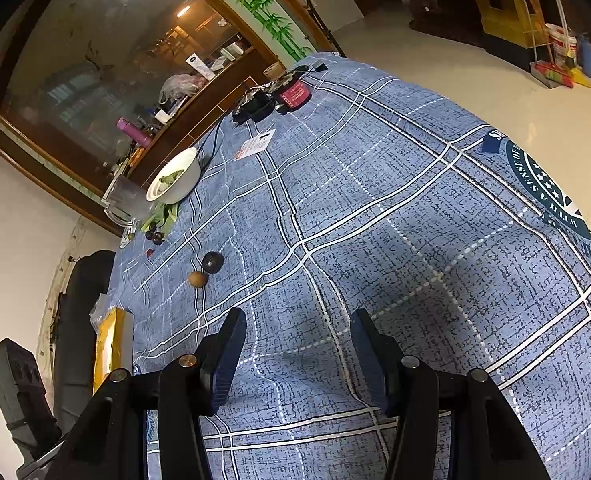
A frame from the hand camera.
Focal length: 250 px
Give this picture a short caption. Gripper over a cloth-covered table
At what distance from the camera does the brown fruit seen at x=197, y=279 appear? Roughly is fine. approx. 290 mm
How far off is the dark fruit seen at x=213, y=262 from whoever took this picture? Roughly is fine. approx. 286 mm
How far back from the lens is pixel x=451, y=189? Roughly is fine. approx. 155 mm
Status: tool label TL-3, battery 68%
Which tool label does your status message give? The tool label is TL-3.
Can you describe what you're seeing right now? My two black gripper jaws are in front of a table with a blue patterned cloth, which has a white bowl, a glass jug and a few small round items along its left side.
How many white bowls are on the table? One
